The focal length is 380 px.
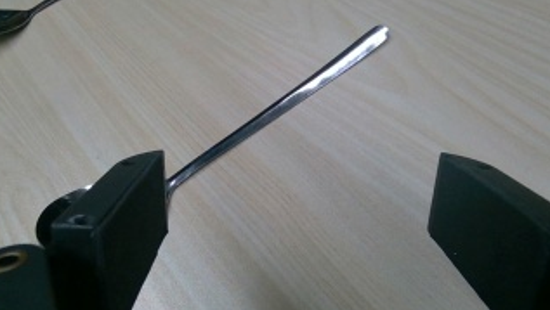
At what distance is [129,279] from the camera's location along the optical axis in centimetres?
7.6

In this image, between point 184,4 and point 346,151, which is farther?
point 184,4

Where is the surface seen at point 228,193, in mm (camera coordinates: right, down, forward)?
(-20, 16, 163)

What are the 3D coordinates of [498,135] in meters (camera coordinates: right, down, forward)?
(0.095, -0.008, 0.163)

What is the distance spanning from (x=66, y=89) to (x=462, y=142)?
0.664 ft

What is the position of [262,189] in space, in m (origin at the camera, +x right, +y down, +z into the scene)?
(-0.005, 0.015, 0.162)

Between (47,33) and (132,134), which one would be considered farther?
(47,33)

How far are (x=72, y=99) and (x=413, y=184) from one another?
7.01 inches

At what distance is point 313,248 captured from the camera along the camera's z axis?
148 millimetres

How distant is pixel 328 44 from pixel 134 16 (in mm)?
123

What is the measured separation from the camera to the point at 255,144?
17.4 centimetres

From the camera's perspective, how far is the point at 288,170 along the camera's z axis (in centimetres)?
16.5

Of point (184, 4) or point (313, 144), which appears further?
point (184, 4)

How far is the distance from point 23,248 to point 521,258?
0.089 metres

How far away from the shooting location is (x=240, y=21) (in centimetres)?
21.5

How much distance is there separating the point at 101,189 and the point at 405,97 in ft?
0.471

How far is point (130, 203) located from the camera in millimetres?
75

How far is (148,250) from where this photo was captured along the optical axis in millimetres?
86

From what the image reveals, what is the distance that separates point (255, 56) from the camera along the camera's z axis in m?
0.200

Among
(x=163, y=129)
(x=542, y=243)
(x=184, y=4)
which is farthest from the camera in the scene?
(x=184, y=4)

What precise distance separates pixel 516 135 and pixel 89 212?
0.545 feet

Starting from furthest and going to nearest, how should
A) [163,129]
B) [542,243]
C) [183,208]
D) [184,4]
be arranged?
[184,4], [163,129], [183,208], [542,243]

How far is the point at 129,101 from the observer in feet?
0.641
